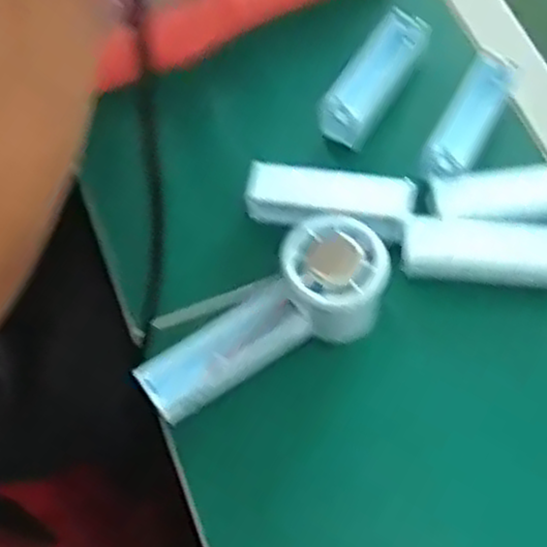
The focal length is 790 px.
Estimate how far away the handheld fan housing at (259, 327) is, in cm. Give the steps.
Opposite edges: (169, 424), (377, 235)
Real size ≈ 16.0 cm
Size in pixels = √((377 - 169)² + (424 - 235)²) = 281 px
Depth = focal length × real size / size in pixels = 790 × 16.0 / 281 = 45.0 cm
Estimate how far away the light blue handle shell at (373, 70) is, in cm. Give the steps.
Opposite edges: (414, 17), (329, 141)
Real size ≈ 10.5 cm
Size in pixels = √((414 - 329)² + (141 - 17)²) = 150 px
Depth = focal length × real size / size in pixels = 790 × 10.5 / 150 = 55.3 cm
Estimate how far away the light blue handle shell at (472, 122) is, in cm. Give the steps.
Opposite edges: (499, 55), (430, 179)
Real size ≈ 9.4 cm
Size in pixels = √((499 - 430)² + (179 - 55)²) = 142 px
Depth = focal length × real size / size in pixels = 790 × 9.4 / 142 = 52.3 cm
